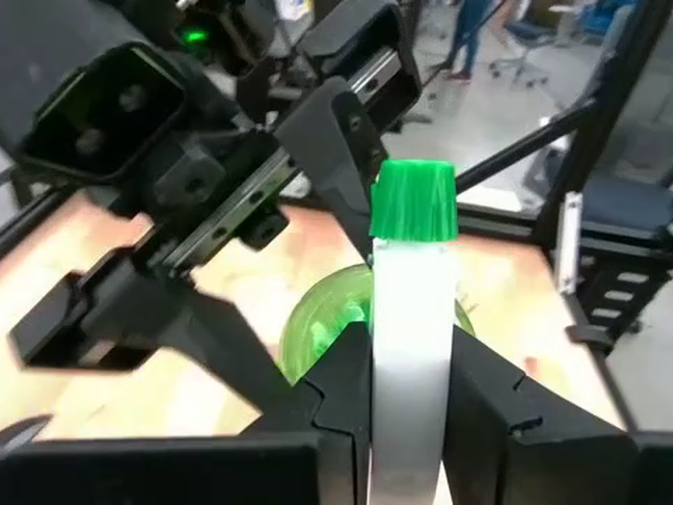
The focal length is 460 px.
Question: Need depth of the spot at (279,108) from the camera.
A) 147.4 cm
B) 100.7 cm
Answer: B

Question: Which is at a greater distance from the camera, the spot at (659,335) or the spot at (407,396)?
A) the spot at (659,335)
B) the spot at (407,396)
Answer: A

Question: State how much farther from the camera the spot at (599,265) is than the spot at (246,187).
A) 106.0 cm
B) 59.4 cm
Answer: B

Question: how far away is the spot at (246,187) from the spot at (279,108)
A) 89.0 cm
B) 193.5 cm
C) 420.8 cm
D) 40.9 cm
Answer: A

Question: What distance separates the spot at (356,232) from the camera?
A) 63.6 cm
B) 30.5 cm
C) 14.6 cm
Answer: C

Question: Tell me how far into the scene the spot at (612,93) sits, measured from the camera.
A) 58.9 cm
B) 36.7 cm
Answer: A

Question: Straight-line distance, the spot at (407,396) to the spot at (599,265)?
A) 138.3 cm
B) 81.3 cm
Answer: B

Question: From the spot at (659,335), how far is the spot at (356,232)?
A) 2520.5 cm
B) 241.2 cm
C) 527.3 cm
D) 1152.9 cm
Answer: B

